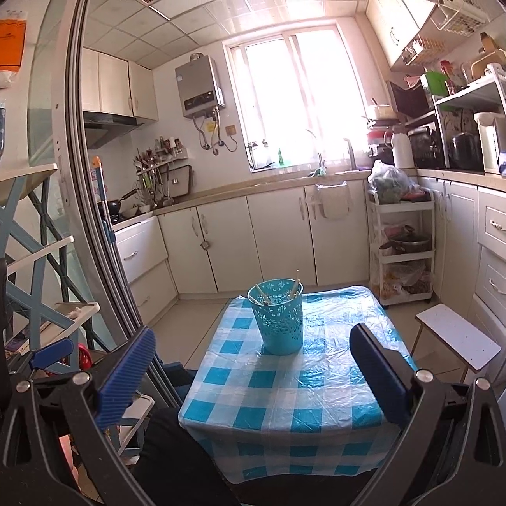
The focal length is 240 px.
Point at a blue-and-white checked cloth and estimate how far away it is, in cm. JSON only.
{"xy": [306, 412], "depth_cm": 38.6}
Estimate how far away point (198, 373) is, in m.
0.547
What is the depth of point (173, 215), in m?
1.678
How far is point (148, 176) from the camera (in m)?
2.025
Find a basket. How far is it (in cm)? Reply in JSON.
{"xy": [280, 320], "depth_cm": 52.1}
